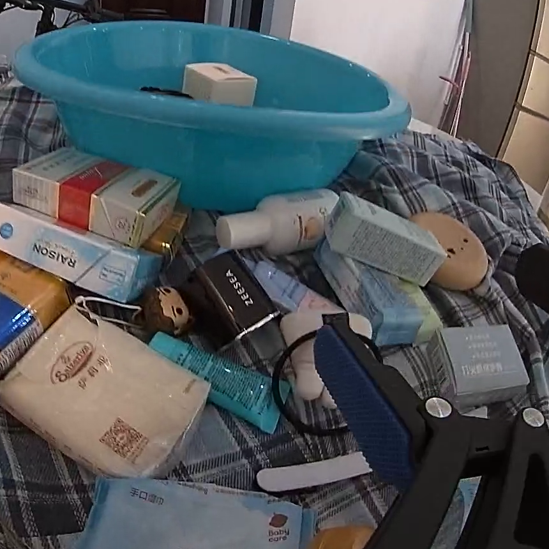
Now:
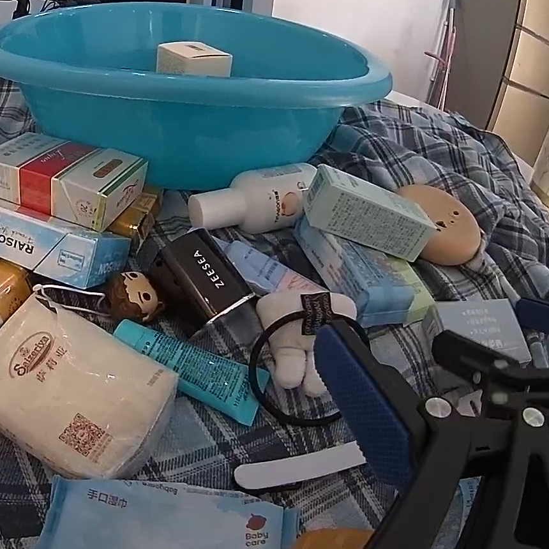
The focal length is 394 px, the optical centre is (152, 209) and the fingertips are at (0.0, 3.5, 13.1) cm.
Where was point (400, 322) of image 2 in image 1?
[410, 342]
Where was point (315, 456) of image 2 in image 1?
[329, 462]
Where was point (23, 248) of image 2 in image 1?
[65, 261]
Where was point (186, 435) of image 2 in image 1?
[212, 440]
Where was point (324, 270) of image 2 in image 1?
[342, 292]
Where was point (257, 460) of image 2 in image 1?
[277, 465]
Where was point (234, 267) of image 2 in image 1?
[262, 287]
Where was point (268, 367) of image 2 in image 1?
[289, 380]
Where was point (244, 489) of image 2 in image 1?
[266, 491]
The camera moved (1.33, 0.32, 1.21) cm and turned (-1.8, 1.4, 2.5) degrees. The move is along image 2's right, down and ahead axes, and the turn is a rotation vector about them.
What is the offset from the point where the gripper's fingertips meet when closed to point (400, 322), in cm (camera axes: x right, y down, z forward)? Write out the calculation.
In image 1: (410, 342)
Lens distortion: too large to triangulate
Depth ≈ 17.7 cm
Right of the camera ≈ 13.5 cm
Down from the camera ≈ 6.1 cm
Offset = (right, down, depth) - fingertips = (13.5, 6.1, 17.7) - (0.0, 3.5, 13.1) = (13.5, 2.6, 4.6) cm
Between the fingers? no
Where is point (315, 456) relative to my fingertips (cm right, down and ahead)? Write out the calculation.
In image 1: (329, 462)
Lens distortion: too large to triangulate
Depth ≈ 12.6 cm
Right of the camera ≈ 6.5 cm
Down from the camera ≈ 10.0 cm
Offset = (right, down, depth) - fingertips = (6.5, 10.0, 12.6) - (0.0, 3.5, 13.1) = (6.5, 6.5, -0.5) cm
Between the fingers? no
